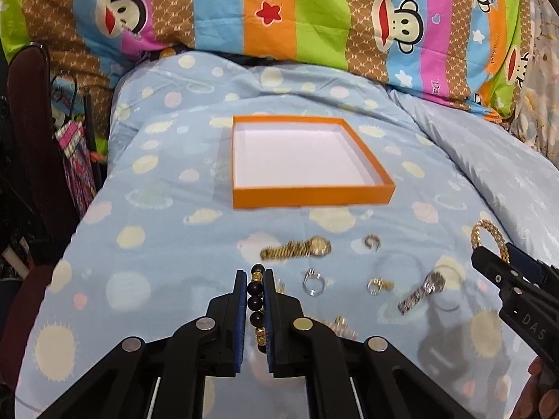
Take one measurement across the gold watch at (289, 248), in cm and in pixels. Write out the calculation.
True span: about 7.3 cm
Opposite edges: (261, 251), (331, 245)
Apparent span = sqrt((331 - 261)^2 + (251 - 245)^2) = 70 px
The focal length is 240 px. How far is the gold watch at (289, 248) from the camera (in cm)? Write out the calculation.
Distance from the camera = focal length * true span / apparent span = 240 * 7.3 / 70 = 25.0 cm
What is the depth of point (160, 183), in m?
0.316
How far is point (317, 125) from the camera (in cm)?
41.8
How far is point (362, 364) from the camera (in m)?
0.060
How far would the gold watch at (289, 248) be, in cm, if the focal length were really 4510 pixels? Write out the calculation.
Distance from the camera = focal length * true span / apparent span = 4510 * 7.3 / 70 = 470.3 cm
